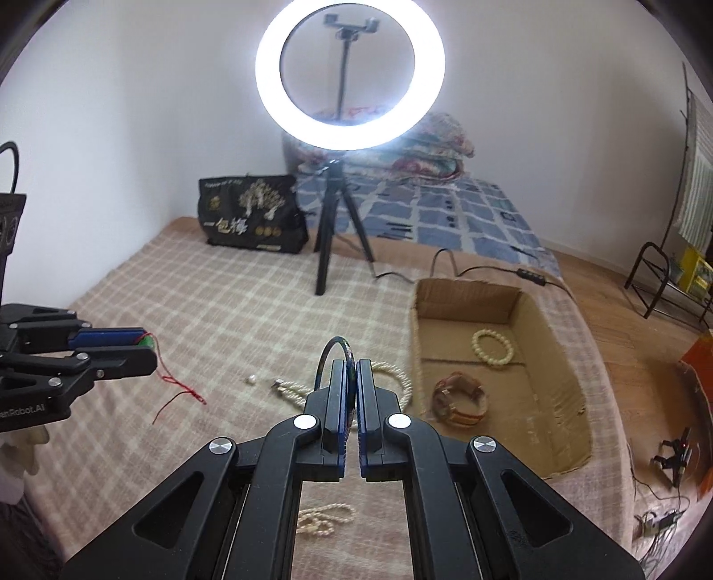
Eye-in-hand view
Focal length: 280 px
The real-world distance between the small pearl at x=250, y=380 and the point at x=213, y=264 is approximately 11.3 inches.
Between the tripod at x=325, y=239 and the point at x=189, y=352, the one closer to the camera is the point at x=189, y=352.
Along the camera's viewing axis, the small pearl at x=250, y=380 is 11.0 inches out.
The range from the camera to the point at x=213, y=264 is 18.6 inches.
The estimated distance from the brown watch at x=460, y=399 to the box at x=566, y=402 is 4.8 inches.
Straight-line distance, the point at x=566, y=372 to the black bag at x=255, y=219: 21.3 inches.
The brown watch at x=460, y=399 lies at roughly 10.3 inches from the camera.
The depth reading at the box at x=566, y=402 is 8.1 inches.
